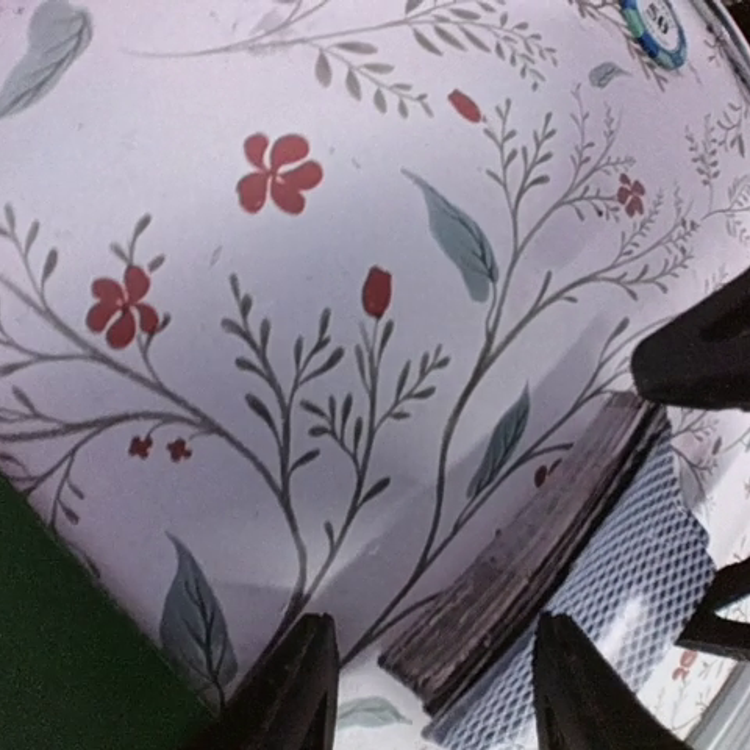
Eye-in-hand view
Operator: Quick check: fingertips to the floral cloth seen at x=300, y=272, along the approach axis, how far?
Robot: 2.8 cm
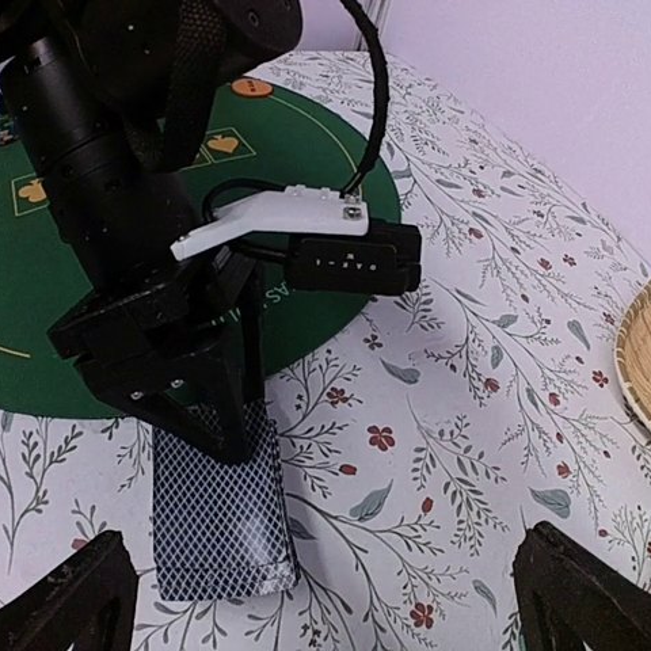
Operator: Quick check: fingertips to the floral cloth seen at x=460, y=419, along the approach axis, how far?
Robot: 16.3 cm
